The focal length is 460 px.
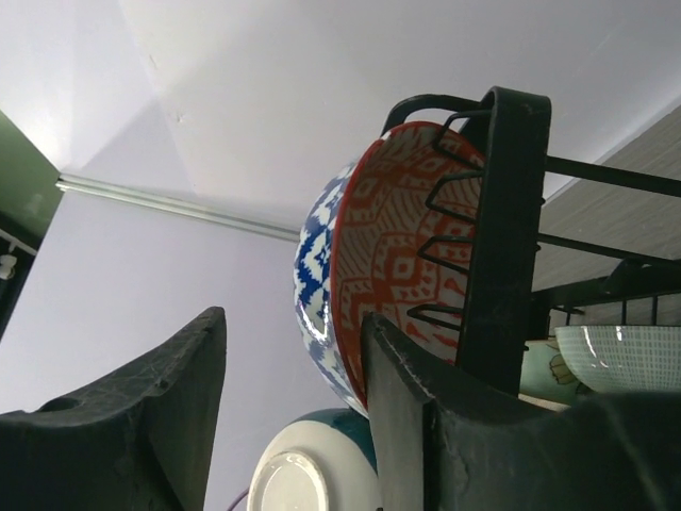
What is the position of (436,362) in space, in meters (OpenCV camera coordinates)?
(0.020, 0.023, 0.099)

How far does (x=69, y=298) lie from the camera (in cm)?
93.3

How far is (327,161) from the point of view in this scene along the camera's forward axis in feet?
2.399

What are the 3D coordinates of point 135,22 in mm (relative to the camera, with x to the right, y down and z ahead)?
(-240, -273, 521)

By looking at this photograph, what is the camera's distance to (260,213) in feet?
3.212

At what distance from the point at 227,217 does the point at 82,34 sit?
1.640ft

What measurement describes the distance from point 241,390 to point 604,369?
77.3 cm

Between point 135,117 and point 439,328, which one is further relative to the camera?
point 135,117

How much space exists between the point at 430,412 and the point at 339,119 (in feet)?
1.932

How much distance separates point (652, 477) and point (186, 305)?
1006 mm

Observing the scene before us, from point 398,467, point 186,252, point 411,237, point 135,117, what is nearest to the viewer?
point 398,467

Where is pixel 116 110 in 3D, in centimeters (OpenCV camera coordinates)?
(-35.8, -23.2, 70.7)

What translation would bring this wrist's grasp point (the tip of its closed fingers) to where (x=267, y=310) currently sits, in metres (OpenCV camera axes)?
(-0.145, 0.100, 0.849)

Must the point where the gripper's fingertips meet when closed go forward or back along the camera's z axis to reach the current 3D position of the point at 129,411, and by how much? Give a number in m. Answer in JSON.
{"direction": "back", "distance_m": 0.085}

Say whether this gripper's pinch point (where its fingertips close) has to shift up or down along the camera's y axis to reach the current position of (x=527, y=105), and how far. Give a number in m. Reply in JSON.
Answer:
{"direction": "up", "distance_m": 0.066}

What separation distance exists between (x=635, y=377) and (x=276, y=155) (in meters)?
0.582

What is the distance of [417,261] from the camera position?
0.182 m

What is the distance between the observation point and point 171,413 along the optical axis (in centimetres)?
8.0

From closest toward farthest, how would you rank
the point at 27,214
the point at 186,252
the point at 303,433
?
the point at 303,433
the point at 186,252
the point at 27,214

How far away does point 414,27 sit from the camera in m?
0.458

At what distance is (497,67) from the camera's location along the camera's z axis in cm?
48.8

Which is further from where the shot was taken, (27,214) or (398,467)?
(27,214)

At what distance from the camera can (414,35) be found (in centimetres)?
46.9

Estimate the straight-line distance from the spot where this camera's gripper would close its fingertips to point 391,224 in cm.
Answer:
5.3

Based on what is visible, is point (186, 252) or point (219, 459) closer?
point (219, 459)

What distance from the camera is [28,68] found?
645 mm

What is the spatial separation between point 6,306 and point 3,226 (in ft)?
1.612
